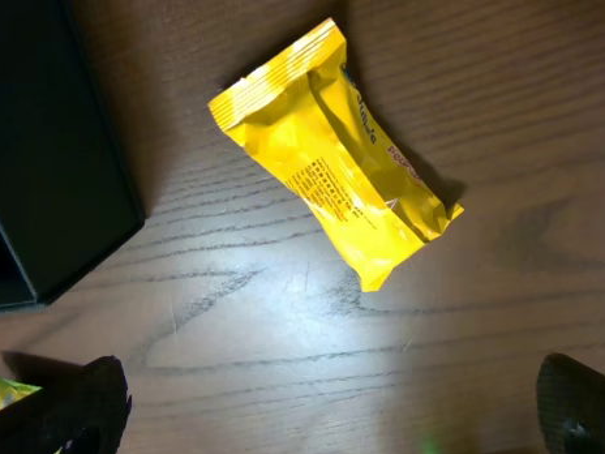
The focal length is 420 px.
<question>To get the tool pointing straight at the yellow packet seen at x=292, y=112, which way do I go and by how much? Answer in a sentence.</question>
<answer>To point right at the yellow packet seen at x=292, y=112, I need to shift 14 millimetres to the left and 44 millimetres up.</answer>
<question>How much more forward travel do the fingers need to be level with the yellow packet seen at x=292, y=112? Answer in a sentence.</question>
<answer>Along the tool axis, the yellow packet seen at x=292, y=112 sits beyond the tool tip by 104 millimetres.</answer>
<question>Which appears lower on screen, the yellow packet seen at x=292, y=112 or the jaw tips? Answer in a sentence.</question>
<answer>In the picture, the jaw tips appear lower than the yellow packet seen at x=292, y=112.</answer>
